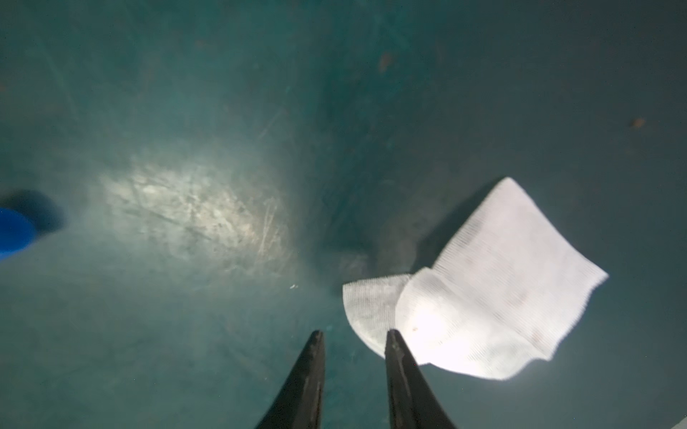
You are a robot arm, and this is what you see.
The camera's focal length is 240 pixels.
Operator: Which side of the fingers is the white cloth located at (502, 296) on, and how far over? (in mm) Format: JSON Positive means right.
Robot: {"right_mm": 68}
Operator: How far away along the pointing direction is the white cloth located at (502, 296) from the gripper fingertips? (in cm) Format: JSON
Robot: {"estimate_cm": 2.5}
